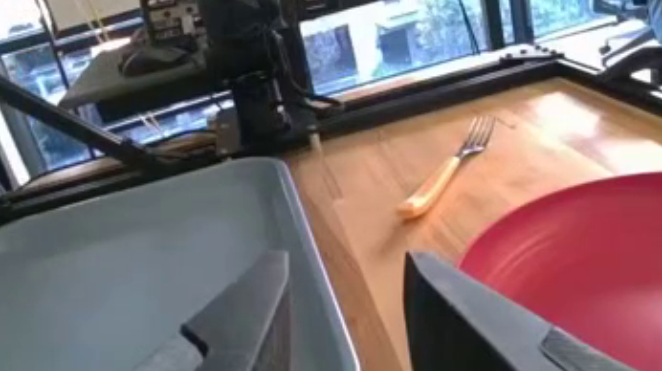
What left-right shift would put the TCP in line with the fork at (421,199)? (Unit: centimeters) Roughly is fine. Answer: 10 to the right
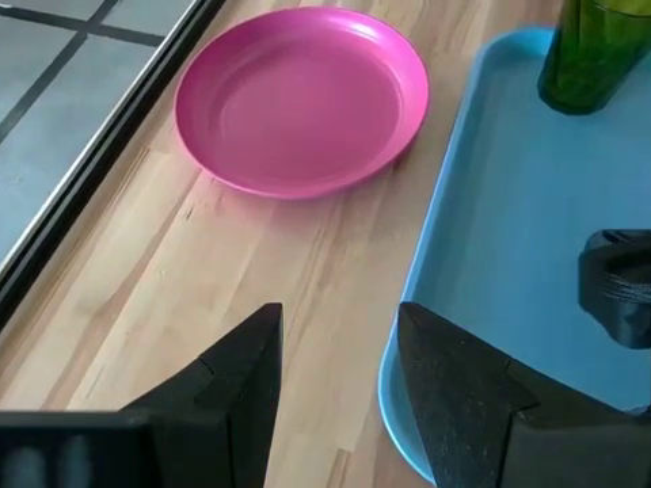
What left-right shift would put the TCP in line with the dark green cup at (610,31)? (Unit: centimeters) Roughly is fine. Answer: 23 to the right
